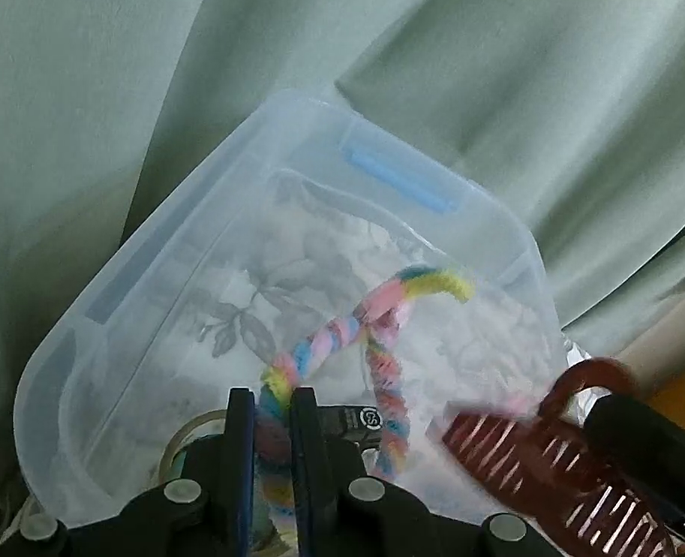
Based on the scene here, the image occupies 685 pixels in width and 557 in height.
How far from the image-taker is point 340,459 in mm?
90

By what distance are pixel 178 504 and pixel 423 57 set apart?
448 mm

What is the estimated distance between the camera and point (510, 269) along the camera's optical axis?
1.022 ft

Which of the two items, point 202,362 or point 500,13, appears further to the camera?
point 500,13

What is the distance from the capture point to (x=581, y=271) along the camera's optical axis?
1.684ft

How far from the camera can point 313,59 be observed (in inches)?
14.95

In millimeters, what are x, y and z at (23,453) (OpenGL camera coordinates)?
(-74, -42, -84)

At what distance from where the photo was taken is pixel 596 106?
402 millimetres

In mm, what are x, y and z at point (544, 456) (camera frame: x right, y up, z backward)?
(69, -57, -134)

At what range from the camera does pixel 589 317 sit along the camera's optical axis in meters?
0.561

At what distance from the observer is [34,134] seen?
0.225 meters

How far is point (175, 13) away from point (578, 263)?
493 mm

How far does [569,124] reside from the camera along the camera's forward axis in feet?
1.360

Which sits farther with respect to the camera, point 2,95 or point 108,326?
point 2,95

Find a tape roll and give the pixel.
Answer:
(193, 432)

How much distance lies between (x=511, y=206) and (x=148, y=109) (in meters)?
0.389

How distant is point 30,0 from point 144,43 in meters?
0.109

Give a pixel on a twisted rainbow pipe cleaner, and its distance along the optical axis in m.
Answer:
[377,327], 0.145 m

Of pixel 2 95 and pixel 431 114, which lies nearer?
pixel 2 95
